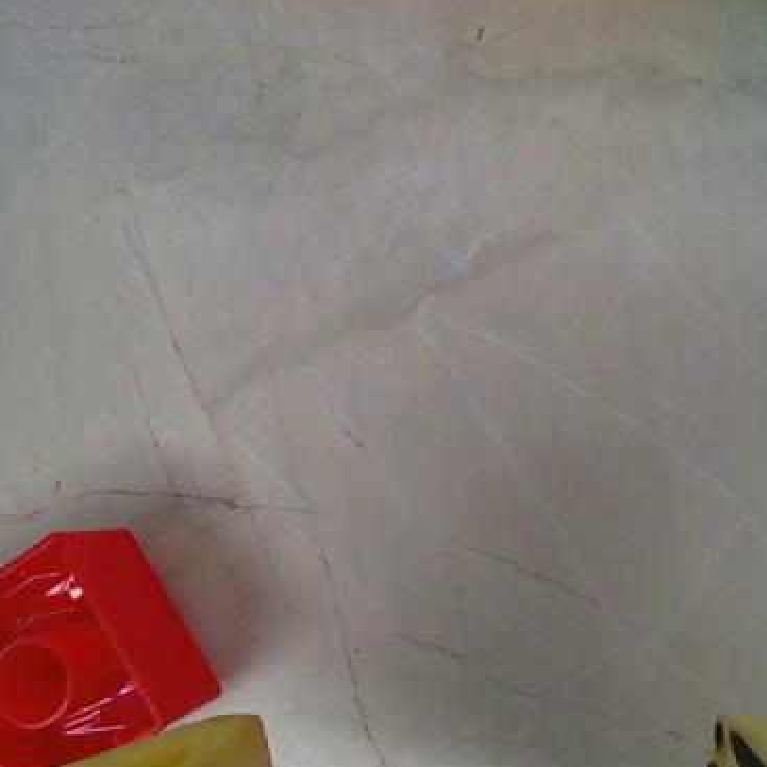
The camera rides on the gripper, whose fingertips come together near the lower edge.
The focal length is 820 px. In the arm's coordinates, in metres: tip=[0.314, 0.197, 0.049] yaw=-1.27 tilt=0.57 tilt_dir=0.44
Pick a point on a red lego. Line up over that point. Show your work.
Red lego: pixel (70, 657)
Spot straight below the gripper: (508, 697)
Gap right in the image ≈ -0.060 m
Gap up in the image ≈ 0.009 m
Image right, in the arm's axes = (cos(yaw), sin(yaw)) = (cos(-1.27), sin(-1.27)) = (0.296, -0.955)
Image up, in the arm's axes = (-sin(yaw), cos(yaw)) = (0.955, 0.296)
Move = gap right × image right + gap up × image up = -0.060 × (0.296, -0.955) + 0.009 × (0.955, 0.296) = (-0.009, 0.060) m
Target = tip + move = (0.314, 0.197) + (-0.009, 0.060) = (0.305, 0.257) m
Length of the move = √((-0.009)² + 0.060²) = 0.061 m
Lined up to begin with (within 0.02 m)? 0.061 ≥ 0.02, so no
